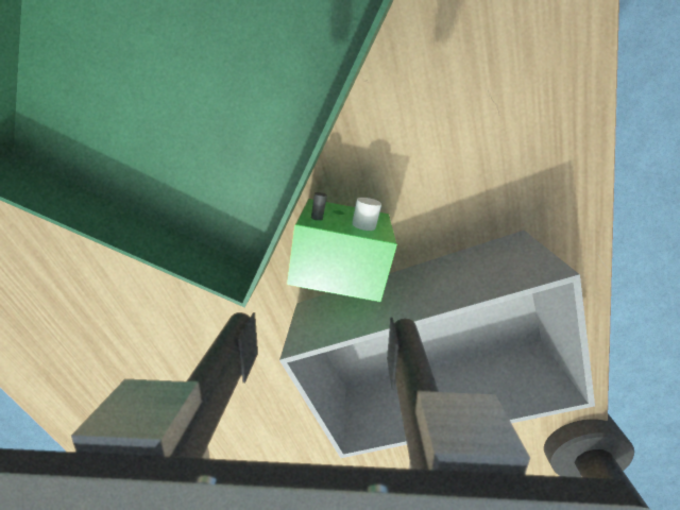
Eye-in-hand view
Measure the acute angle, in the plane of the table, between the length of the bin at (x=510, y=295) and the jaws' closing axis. 23°.
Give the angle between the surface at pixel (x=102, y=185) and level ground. 0°.
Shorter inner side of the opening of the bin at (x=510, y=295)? 12cm.
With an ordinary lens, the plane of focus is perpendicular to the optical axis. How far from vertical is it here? 64°.
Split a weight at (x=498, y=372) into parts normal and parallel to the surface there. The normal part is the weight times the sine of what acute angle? 0°.
